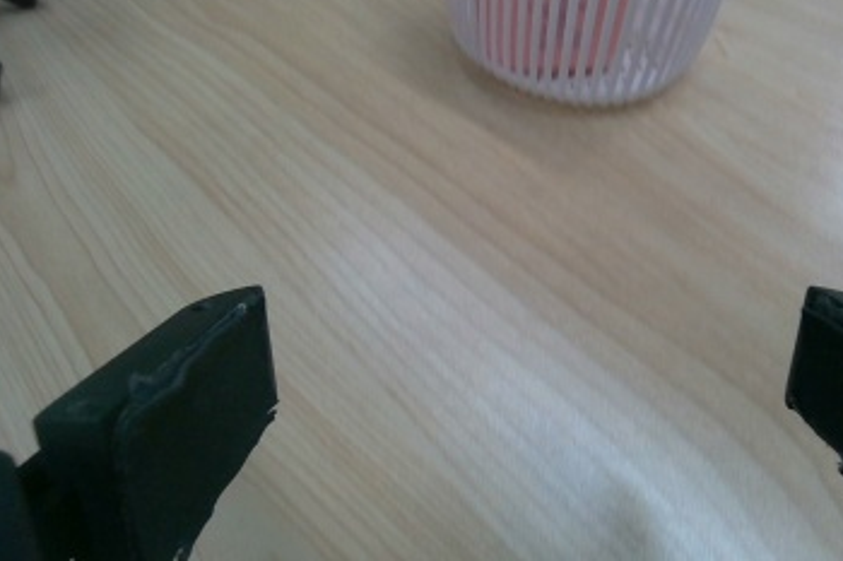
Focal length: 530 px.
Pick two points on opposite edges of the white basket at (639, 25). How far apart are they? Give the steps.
Real size: about 10.7 cm
Edges: (458, 43), (702, 43)
Apparent size = 702 - 458 = 244 px
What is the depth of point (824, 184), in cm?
21.0
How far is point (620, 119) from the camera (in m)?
0.234
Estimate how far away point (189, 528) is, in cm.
6.5
